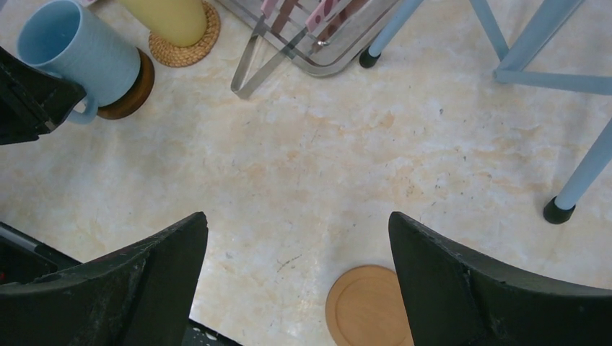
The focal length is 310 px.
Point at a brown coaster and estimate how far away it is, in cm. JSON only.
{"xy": [366, 318], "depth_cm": 30.0}
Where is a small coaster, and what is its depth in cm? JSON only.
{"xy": [128, 104], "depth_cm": 41.1}
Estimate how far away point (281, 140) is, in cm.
36.6
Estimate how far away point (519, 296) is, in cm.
6.1
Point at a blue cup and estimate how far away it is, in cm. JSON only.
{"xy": [71, 46], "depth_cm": 32.8}
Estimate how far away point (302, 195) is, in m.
0.346
